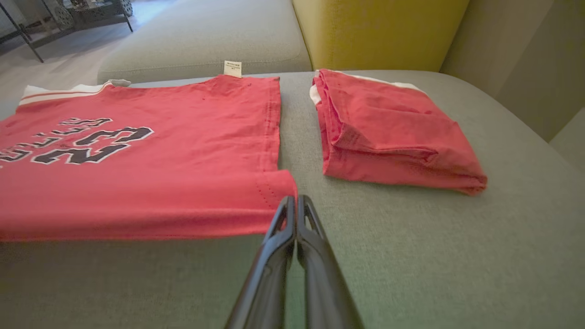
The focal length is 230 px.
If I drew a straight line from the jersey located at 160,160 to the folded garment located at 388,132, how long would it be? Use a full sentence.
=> The straight-line distance between the jersey located at 160,160 and the folded garment located at 388,132 is 21.0 cm.
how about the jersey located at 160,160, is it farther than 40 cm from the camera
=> No
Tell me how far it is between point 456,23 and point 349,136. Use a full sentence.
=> The vector from point 456,23 to point 349,136 has a length of 50.5 cm.
